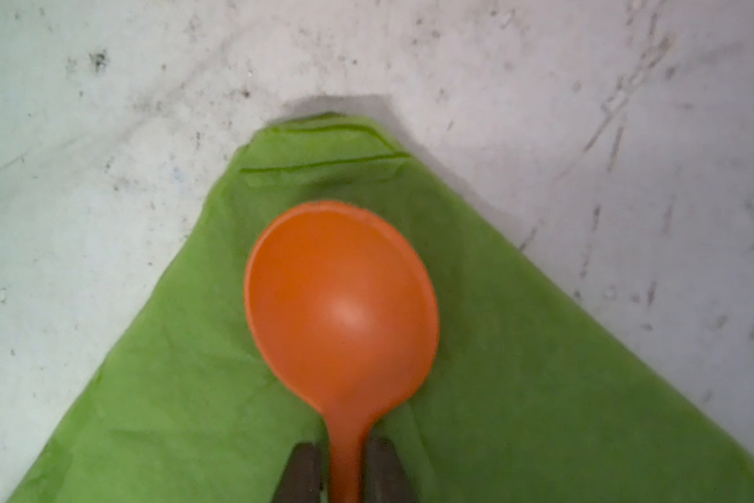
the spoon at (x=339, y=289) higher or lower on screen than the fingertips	higher
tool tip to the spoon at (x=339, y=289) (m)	0.04
